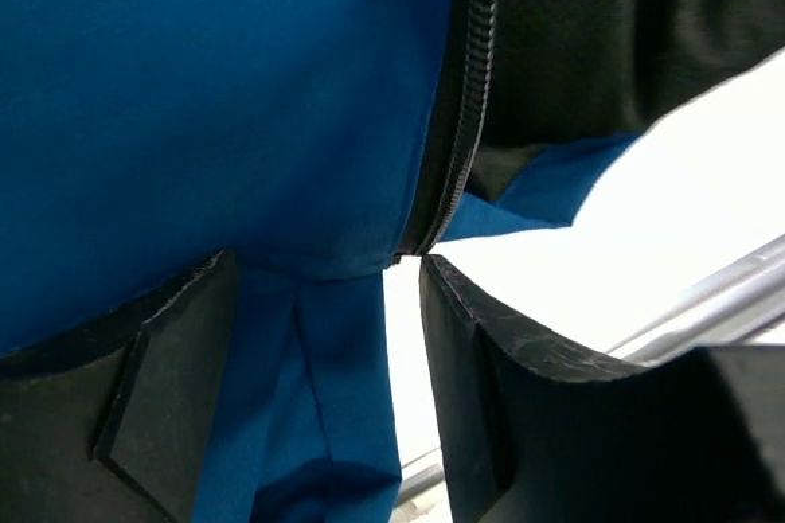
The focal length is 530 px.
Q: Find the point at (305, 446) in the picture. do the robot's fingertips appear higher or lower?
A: higher
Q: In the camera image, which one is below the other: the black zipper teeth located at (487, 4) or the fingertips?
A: the fingertips
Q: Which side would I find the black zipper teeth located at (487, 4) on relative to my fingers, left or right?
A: right
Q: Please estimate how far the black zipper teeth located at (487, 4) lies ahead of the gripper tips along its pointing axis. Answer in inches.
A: approx. 0.4 in
